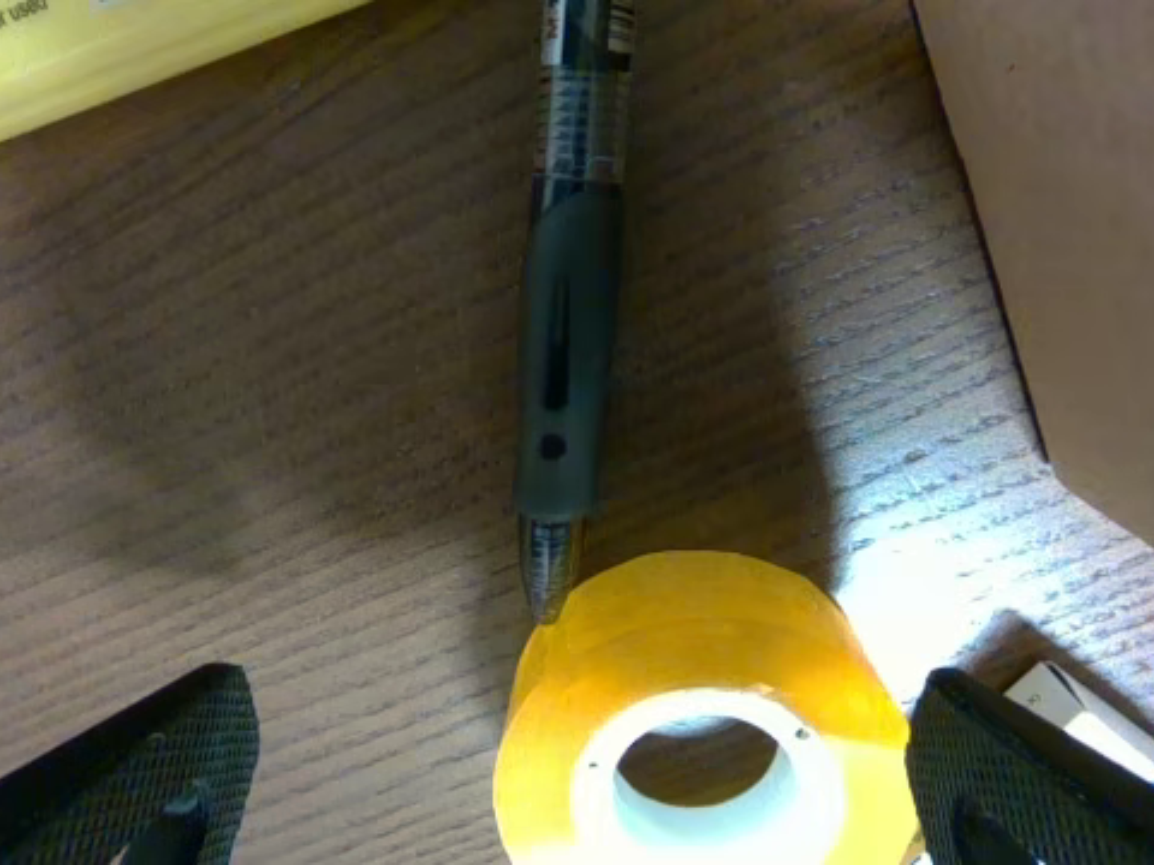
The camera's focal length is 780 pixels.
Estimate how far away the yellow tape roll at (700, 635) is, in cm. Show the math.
Real span ≈ 4.8 cm
Opposite edges: (510, 708), (895, 708)
Span in pixels = 895 − 510 = 385 px
Distance from the camera = focal length × real span ÷ span in pixels = 780 × 4.8 ÷ 385 = 9.7 cm
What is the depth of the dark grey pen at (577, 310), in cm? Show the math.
Real span ≈ 1.1 cm
Opposite edges: (523, 306), (614, 313)
Span in pixels = √((614 − 523)² + (313 − 306)²) = 91 px
Distance from the camera = focal length × real span ÷ span in pixels = 780 × 1.1 ÷ 91 = 9.4 cm
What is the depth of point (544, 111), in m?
0.087
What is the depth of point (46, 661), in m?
0.118
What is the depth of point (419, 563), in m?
0.111
